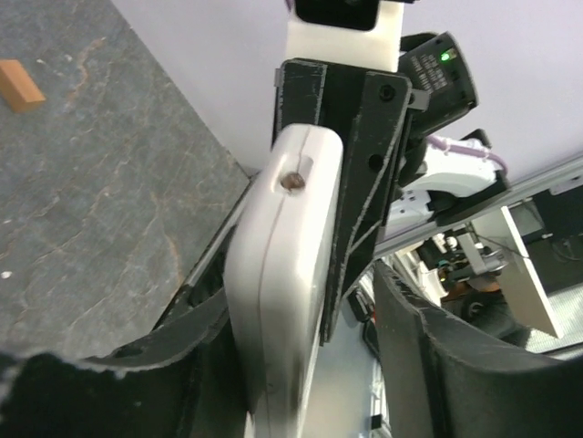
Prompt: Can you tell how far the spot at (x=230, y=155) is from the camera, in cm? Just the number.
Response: 79.9

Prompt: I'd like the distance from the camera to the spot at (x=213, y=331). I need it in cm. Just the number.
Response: 9.0

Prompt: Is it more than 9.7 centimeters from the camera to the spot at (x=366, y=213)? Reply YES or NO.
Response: YES

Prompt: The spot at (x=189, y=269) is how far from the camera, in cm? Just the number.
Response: 57.9

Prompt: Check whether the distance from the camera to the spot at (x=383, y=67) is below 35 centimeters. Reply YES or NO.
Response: YES

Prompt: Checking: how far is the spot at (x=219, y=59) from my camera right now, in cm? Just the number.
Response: 75.7

